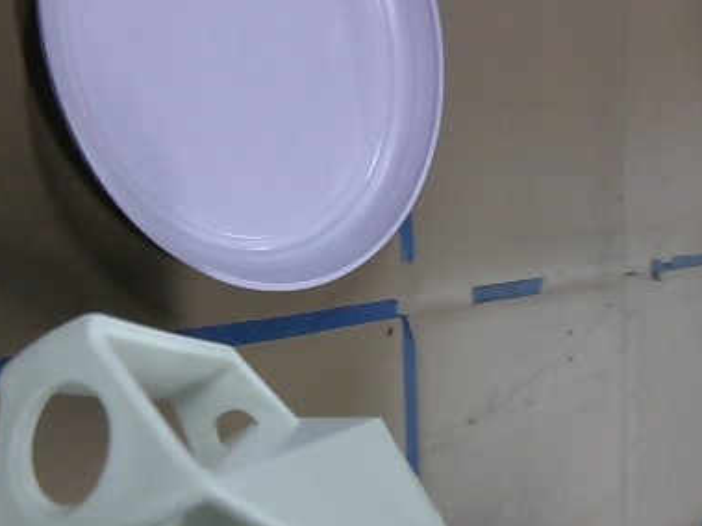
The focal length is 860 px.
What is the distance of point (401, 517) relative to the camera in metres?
0.172

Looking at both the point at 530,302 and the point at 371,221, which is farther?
the point at 530,302

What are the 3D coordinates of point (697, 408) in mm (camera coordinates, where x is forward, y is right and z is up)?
(641, 267, -112)

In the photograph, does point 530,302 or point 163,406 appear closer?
point 163,406

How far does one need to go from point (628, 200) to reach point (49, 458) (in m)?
0.405

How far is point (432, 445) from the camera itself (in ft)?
1.451

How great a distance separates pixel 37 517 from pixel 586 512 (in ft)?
1.516

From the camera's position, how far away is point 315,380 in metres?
0.389

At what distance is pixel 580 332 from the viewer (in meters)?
0.529

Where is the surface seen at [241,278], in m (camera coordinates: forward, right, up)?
(0.335, -0.042, -0.006)

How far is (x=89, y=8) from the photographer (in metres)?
0.303

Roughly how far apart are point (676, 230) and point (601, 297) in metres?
0.105

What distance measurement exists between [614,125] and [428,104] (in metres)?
0.186

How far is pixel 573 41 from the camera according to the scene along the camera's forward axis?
19.99 inches

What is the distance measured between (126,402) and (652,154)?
49.4 centimetres

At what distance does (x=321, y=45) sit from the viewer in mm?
377

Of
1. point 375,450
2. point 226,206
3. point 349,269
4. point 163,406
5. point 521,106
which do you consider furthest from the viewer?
point 521,106

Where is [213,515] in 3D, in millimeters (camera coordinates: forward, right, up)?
(188, -30, -56)

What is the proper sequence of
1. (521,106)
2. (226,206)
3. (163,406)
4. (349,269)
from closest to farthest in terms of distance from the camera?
(163,406) → (226,206) → (349,269) → (521,106)

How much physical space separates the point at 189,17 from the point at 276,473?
22.0 centimetres

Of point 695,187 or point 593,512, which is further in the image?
point 695,187

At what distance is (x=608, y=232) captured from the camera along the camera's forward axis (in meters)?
0.544

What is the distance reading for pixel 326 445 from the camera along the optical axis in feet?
0.613
